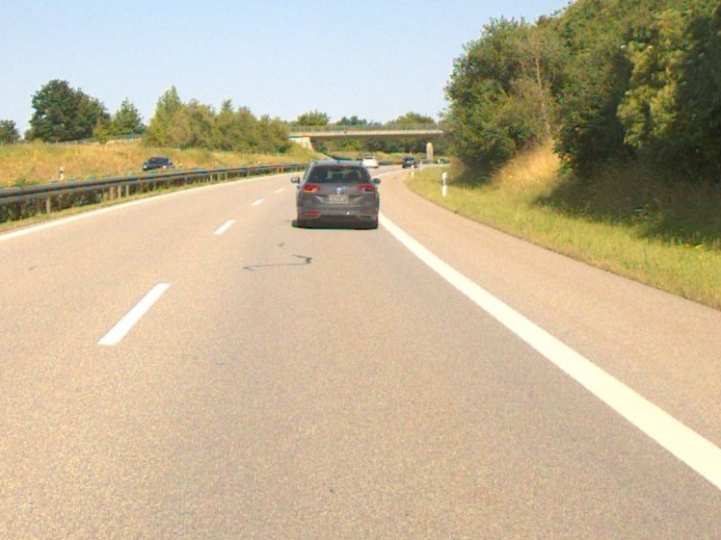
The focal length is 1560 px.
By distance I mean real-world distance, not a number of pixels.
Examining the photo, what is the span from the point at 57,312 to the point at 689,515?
29.0 feet

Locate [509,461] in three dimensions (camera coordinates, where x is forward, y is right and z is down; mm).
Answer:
(7943, 745, 915)

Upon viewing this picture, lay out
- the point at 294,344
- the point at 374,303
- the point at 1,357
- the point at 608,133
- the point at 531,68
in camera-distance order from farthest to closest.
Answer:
the point at 531,68 > the point at 608,133 > the point at 374,303 > the point at 294,344 > the point at 1,357

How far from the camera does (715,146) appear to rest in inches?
1381

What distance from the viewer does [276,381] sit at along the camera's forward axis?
10576mm

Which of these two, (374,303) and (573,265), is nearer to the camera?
(374,303)

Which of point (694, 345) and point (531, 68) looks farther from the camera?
point (531, 68)

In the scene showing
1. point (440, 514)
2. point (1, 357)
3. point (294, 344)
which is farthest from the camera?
point (294, 344)

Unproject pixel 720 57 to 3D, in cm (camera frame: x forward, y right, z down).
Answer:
(3221, 744, -419)

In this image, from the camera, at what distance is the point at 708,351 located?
41.8 ft

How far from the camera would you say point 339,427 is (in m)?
8.91

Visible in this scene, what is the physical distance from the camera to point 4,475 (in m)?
7.30

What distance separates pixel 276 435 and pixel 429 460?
111cm

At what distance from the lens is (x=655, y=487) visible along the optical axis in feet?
24.3

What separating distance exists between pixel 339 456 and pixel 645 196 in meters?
32.8

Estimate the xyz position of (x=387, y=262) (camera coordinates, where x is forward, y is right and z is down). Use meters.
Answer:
(22.88, 0.38, -0.12)

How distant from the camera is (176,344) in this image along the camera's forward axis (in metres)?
12.6

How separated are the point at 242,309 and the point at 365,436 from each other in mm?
6789

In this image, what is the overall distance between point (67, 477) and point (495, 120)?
2689 inches

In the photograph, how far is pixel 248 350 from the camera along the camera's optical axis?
12.2 metres

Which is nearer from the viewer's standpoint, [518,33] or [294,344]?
[294,344]

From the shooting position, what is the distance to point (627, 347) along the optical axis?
1284 centimetres

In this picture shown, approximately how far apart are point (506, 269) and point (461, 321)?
23.3 feet
